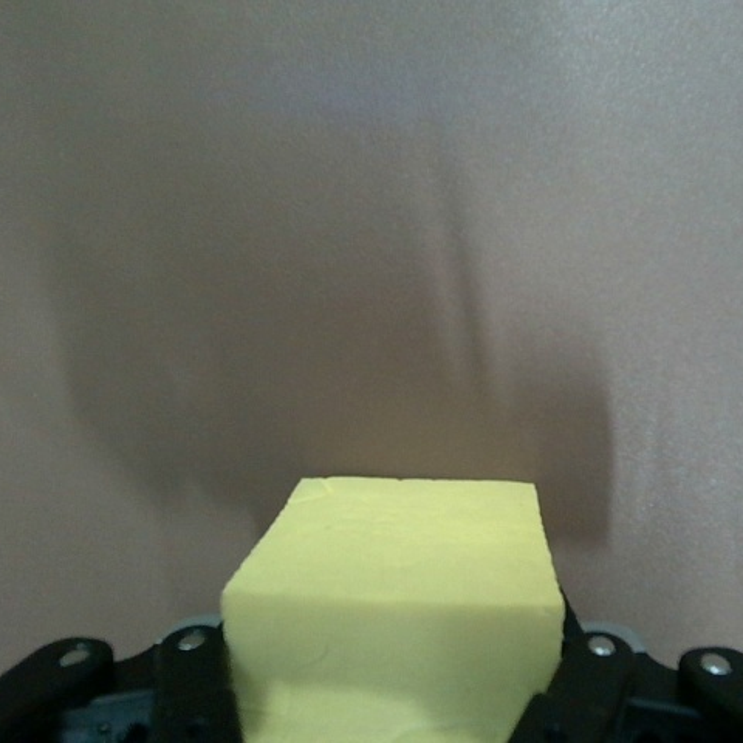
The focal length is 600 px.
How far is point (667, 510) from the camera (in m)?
0.158
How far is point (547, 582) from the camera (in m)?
0.116
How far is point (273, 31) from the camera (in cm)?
14.6
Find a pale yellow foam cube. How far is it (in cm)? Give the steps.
Position in the image: (392, 612)
Opposite edges: (222, 609), (562, 609)
Size in the image = 562 − 222 = 340 px
Actual size ≈ 6.4 cm
Depth = focal length × actual size ÷ size in the image = 600 × 6.4 ÷ 340 = 11.3 cm
